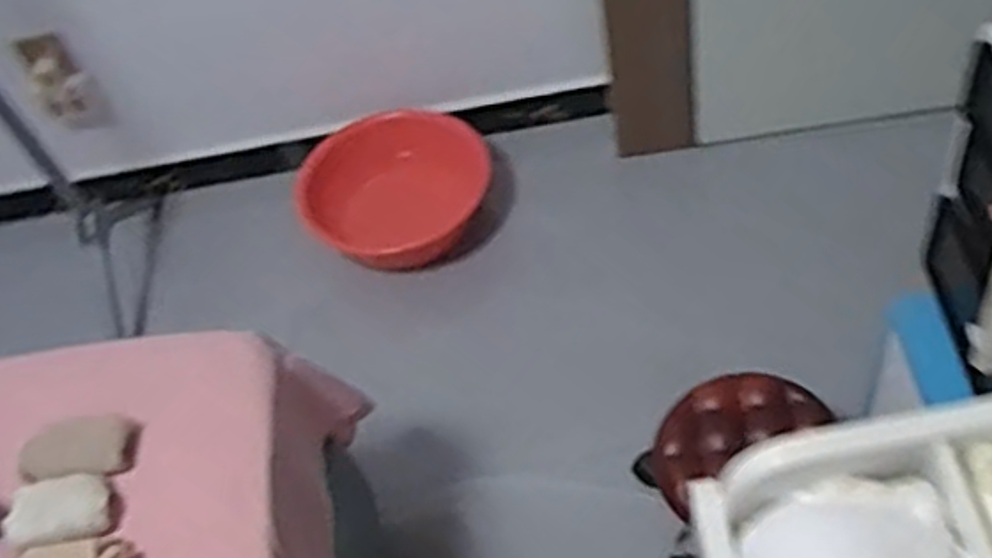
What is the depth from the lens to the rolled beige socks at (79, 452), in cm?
112.5
